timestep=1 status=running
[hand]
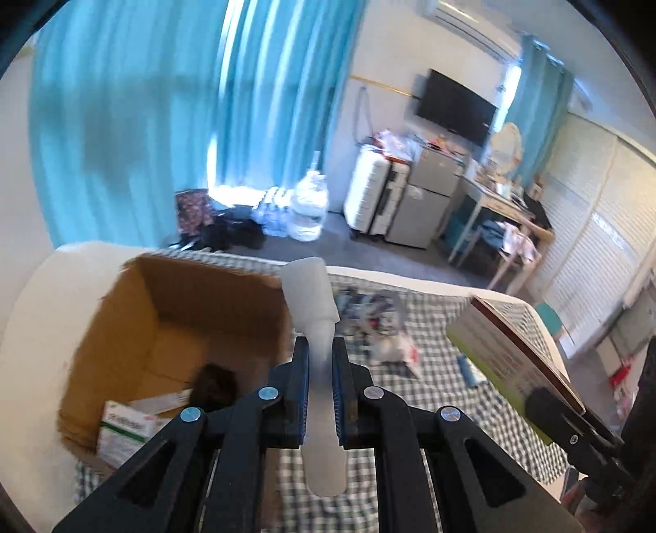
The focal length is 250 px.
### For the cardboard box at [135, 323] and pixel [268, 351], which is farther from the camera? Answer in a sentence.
Out of the cardboard box at [135, 323] and pixel [268, 351], the one further from the camera is pixel [268, 351].

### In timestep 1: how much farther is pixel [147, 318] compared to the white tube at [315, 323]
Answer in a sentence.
The offset in depth of pixel [147, 318] relative to the white tube at [315, 323] is 189 mm.

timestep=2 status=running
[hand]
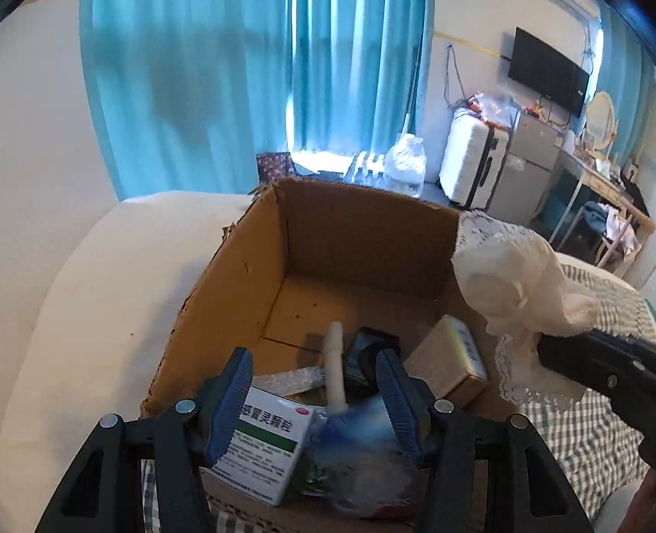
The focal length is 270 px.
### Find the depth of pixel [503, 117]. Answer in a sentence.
The distance from the camera to pixel [503, 117] is 1195 mm.

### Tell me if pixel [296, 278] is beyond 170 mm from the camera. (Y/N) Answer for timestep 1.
N

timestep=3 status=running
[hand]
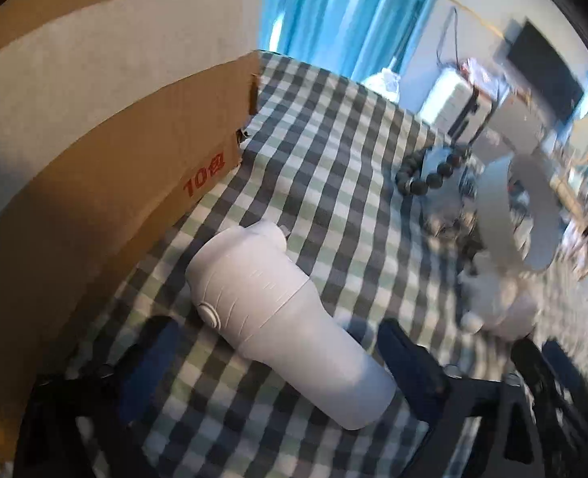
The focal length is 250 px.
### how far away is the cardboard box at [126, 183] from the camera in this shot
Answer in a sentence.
Looking through the camera, the cardboard box at [126, 183] is about 69 mm away.

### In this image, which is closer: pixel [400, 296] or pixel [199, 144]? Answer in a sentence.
Of pixel [400, 296] and pixel [199, 144], the one in front from the camera's view is pixel [199, 144].

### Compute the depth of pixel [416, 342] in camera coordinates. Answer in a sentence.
The distance from the camera to pixel [416, 342] comes out to 114 mm.

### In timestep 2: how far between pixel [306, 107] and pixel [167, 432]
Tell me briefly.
Straight-line distance, pixel [306, 107] to pixel [167, 432]: 2033 mm.

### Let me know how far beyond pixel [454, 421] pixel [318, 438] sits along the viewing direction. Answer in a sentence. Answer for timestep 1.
Seen from the camera, pixel [318, 438] lies further off than pixel [454, 421] by about 46 mm.

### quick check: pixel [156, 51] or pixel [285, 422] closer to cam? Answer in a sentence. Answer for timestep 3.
Looking at pixel [156, 51] and pixel [285, 422], the camera sits closer to pixel [156, 51].

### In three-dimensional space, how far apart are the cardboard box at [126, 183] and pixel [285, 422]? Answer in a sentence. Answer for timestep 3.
The 3D distance between the cardboard box at [126, 183] and pixel [285, 422] comes to 112 mm.

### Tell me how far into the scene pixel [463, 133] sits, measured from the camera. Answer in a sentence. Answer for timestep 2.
The photo places pixel [463, 133] at a depth of 1374 mm.

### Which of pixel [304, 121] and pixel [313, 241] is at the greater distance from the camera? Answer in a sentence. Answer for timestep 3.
Comparing pixel [313, 241] and pixel [304, 121], the more distant object is pixel [304, 121].

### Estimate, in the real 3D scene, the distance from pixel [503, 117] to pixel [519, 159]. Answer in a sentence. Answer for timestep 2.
The estimated distance from pixel [519, 159] to pixel [503, 117] is 277 mm.

